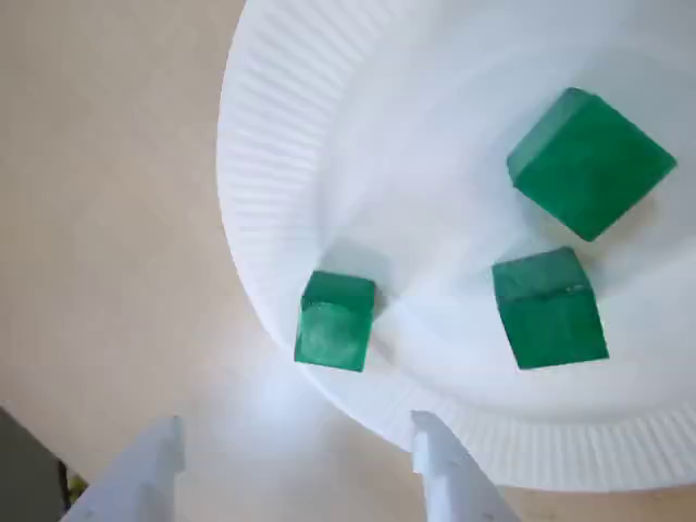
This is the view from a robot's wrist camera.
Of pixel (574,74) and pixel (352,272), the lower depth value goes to pixel (574,74).
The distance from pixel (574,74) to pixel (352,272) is 73 mm.
